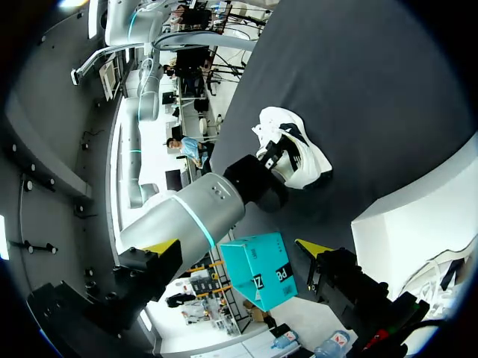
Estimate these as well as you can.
Which one is deeper in the image, the teal box seen at (262, 268) or point (208, 56)?
Options: the teal box seen at (262, 268) | point (208, 56)
point (208, 56)
Estimate the distance that separates the teal box seen at (262, 268) and point (145, 102).
Options: 813 mm | 389 mm
813 mm
Would you say point (366, 168) lies more than 400 mm from where the camera is?
Options: Yes | No
No
